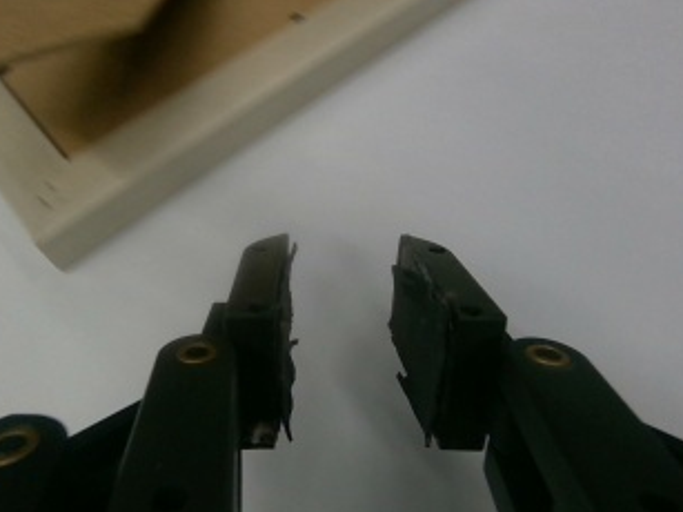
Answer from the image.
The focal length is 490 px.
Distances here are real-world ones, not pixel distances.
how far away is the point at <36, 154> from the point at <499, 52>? 188 millimetres
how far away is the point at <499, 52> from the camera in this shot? 210 millimetres
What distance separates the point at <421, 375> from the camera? 89 millimetres
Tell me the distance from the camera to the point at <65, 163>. 160 millimetres
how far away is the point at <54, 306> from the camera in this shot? 147 millimetres
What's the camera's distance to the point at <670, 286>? 158 millimetres
